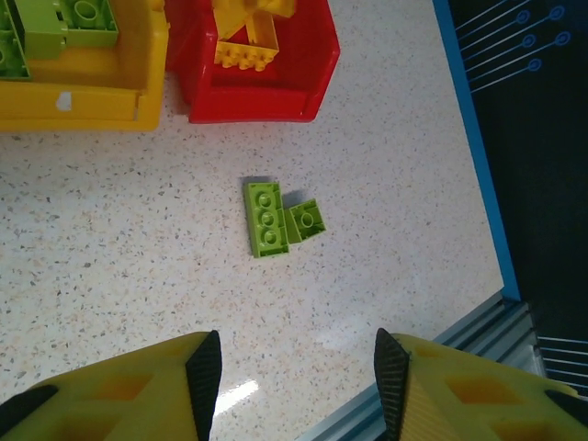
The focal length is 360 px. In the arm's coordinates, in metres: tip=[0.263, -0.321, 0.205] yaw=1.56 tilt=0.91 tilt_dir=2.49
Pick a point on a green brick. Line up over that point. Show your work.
Green brick: pixel (266, 220)
Where the gripper would land: (128, 315)
Gap right in the picture ≈ 0.103 m
Gap up in the picture ≈ 0.079 m
Picture right, in the arm's axes = (cos(yaw), sin(yaw)) = (cos(1.56), sin(1.56)) = (0.011, 1.000)
Picture up, in the arm's axes = (-sin(yaw), cos(yaw)) = (-1.000, 0.011)
Move = gap right · picture right + gap up · picture up = 0.103 · (0.011, 1.000) + 0.079 · (-1.000, 0.011) = (-0.078, 0.104) m
New position = tip + move = (0.263, -0.321) + (-0.078, 0.104) = (0.185, -0.217) m
Distance to move = √((-0.078)² + 0.104²) = 0.130 m
Lined up to begin with (within 0.02 m)? 0.130 ≥ 0.02, so no
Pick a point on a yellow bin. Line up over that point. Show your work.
Yellow bin: pixel (90, 89)
Where the gripper would land: (128, 315)
Gap right in the picture ≈ -0.044 m
Gap up in the picture ≈ 0.134 m
Picture right, in the arm's axes = (cos(yaw), sin(yaw)) = (cos(1.56), sin(1.56)) = (0.011, 1.000)
Picture up, in the arm's axes = (-sin(yaw), cos(yaw)) = (-1.000, 0.011)
Move = gap right · picture right + gap up · picture up = -0.044 · (0.011, 1.000) + 0.134 · (-1.000, 0.011) = (-0.134, -0.043) m
New position = tip + move = (0.263, -0.321) + (-0.134, -0.043) = (0.129, -0.364) m
Distance to move = √((-0.134)² + (-0.043)²) = 0.141 m
Lined up to begin with (within 0.02 m)? 0.141 ≥ 0.02, so no
